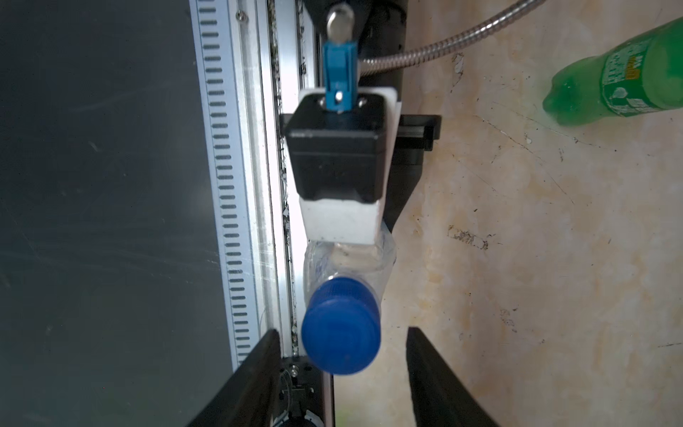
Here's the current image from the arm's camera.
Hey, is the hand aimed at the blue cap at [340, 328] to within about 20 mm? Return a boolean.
true
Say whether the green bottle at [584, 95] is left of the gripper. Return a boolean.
false
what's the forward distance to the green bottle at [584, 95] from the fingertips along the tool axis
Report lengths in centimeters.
19.1
